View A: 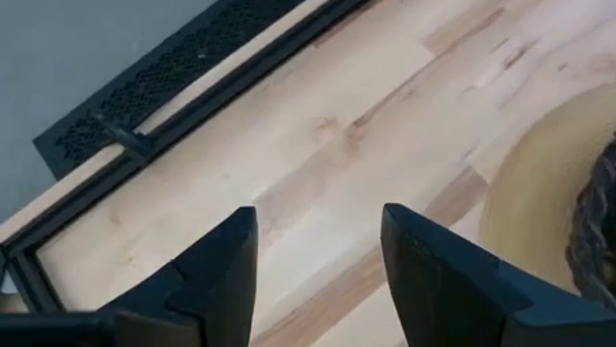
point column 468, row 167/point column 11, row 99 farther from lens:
Point column 11, row 99
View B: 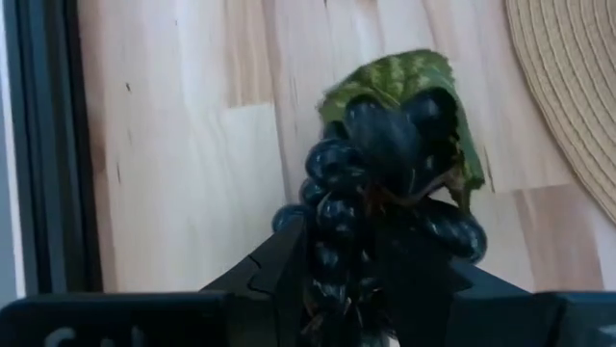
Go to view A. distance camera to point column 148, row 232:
420 mm
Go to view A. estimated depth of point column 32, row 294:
399 mm
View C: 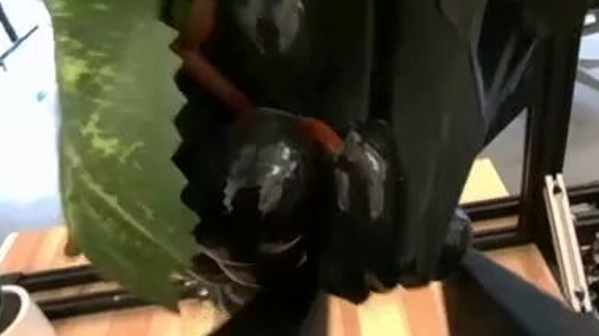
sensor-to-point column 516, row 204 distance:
647 mm
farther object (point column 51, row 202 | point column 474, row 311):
Point column 51, row 202
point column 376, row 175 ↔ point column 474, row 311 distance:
28 mm
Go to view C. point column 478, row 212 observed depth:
657 mm
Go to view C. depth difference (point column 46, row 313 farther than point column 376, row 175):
595 mm
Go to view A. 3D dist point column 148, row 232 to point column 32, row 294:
119 mm
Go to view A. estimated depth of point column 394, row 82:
449 mm
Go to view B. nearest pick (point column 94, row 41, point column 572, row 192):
Point column 572, row 192
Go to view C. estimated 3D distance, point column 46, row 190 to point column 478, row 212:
2395 mm
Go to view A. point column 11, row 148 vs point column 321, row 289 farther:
Point column 11, row 148
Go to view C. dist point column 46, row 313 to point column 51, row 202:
1960 mm
